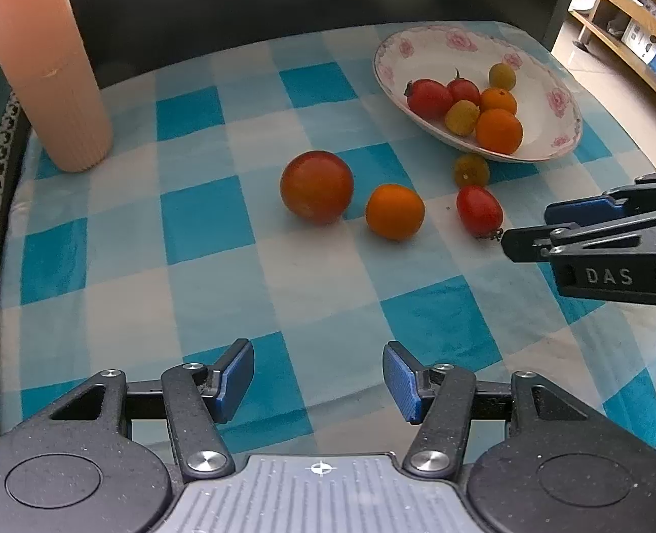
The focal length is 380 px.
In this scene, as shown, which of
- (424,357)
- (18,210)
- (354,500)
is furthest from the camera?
(18,210)

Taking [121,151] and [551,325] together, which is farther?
[121,151]

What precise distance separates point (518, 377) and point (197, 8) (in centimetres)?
35.6

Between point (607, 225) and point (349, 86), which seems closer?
point (607, 225)

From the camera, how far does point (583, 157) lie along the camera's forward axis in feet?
0.910

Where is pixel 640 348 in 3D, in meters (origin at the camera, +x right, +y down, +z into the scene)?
(0.223, 0.059, 0.196)

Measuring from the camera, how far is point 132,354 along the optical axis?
0.187 metres

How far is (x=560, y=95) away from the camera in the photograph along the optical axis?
0.894ft

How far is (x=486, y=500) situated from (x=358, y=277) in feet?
0.565

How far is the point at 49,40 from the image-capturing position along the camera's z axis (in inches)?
6.02

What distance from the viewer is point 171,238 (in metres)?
0.224

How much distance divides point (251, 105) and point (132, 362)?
0.711ft

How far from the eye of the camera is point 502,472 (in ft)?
0.179

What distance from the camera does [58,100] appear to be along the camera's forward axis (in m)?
0.187

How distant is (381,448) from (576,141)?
25.8 centimetres

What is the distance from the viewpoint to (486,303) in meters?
0.212

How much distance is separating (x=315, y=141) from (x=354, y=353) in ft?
0.518

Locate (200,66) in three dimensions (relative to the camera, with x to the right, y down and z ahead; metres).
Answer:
(-0.121, -0.191, 0.310)

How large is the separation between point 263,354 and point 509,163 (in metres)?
0.231

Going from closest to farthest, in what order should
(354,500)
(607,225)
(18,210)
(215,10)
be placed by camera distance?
1. (354,500)
2. (607,225)
3. (18,210)
4. (215,10)

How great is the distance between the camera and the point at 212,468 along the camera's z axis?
0.060 m

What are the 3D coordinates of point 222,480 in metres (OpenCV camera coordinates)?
(-0.018, 0.037, 0.057)

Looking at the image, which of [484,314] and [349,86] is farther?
[349,86]
